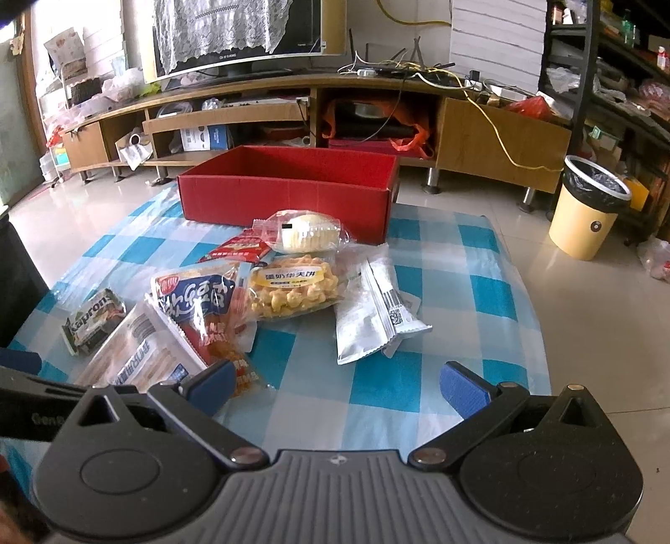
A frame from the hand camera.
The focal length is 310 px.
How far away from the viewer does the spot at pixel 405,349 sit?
10.0 inches
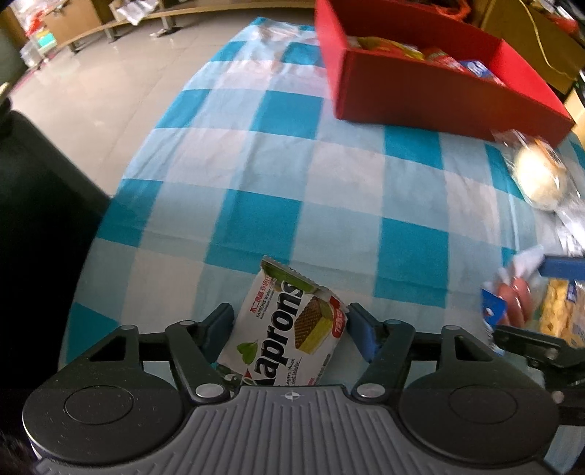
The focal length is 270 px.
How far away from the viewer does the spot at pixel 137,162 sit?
7.8 inches
